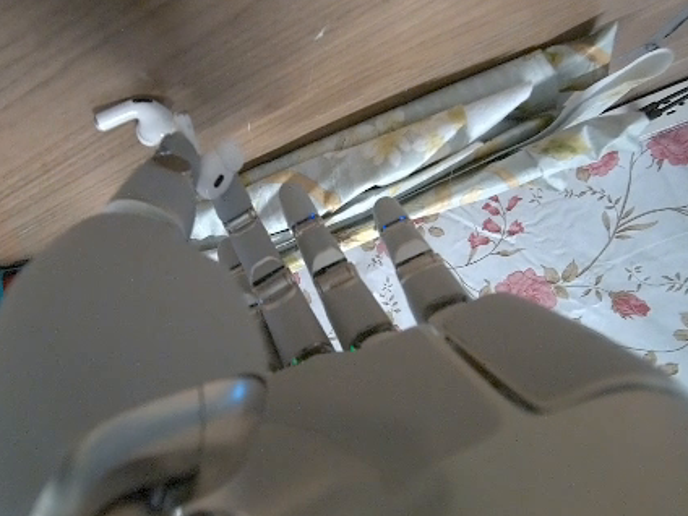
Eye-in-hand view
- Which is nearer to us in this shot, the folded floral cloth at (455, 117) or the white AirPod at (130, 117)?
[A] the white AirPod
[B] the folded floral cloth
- A
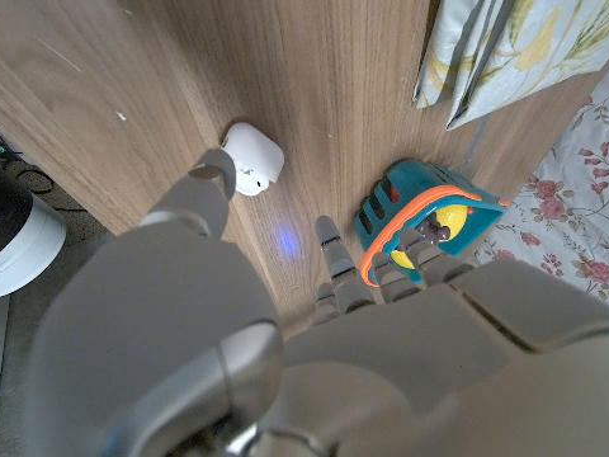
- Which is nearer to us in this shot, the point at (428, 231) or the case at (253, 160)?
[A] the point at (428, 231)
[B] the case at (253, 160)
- B
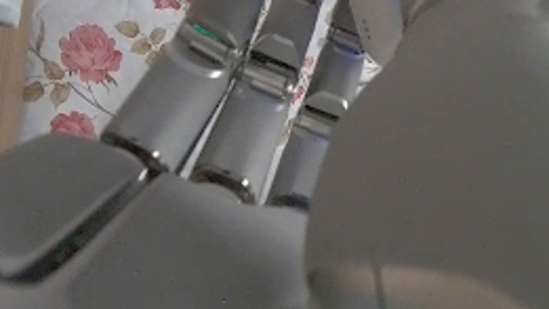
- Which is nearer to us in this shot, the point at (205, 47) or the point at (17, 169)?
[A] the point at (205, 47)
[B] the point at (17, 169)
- B
